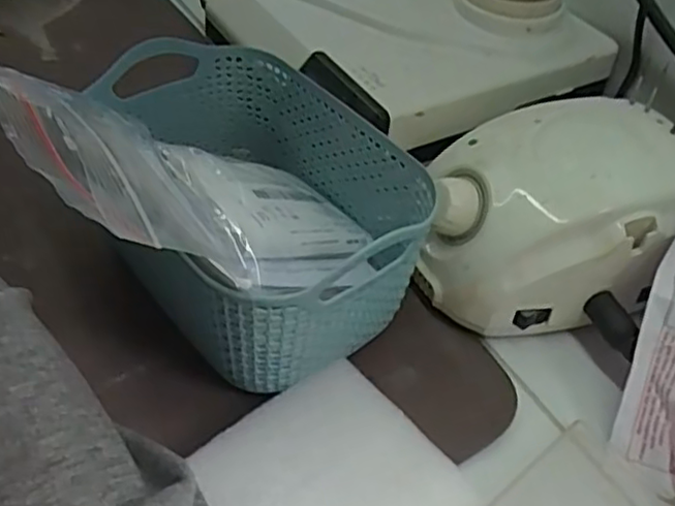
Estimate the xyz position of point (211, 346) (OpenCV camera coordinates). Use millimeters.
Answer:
(-55, 41, 302)

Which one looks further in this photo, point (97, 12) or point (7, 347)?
point (97, 12)

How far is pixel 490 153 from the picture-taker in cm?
34.4

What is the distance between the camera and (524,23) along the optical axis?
1.375 feet

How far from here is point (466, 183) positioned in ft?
1.110

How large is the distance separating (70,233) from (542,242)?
0.250 m

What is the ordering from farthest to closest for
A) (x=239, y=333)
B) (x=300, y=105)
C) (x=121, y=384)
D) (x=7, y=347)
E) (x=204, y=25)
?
1. (x=204, y=25)
2. (x=300, y=105)
3. (x=121, y=384)
4. (x=239, y=333)
5. (x=7, y=347)

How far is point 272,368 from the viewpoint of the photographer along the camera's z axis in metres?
0.292

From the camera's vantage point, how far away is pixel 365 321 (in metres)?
0.311

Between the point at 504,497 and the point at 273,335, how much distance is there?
0.386 feet

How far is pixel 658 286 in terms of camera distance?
1.041 ft

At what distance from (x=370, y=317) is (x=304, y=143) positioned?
0.383 ft

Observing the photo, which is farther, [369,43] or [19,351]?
[369,43]

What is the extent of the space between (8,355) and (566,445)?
0.764 feet

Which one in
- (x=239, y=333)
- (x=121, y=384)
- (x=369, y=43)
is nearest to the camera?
(x=239, y=333)

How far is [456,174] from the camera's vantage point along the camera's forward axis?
345 millimetres

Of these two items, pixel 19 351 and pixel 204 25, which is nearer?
pixel 19 351

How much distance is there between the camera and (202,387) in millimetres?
321

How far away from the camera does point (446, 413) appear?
322 mm

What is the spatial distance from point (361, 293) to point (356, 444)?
6.4cm

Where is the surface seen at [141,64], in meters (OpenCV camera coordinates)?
(-0.101, -0.097, 0.355)

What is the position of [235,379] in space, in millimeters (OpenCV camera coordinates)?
(-45, 56, 305)

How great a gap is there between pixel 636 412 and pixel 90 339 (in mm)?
260
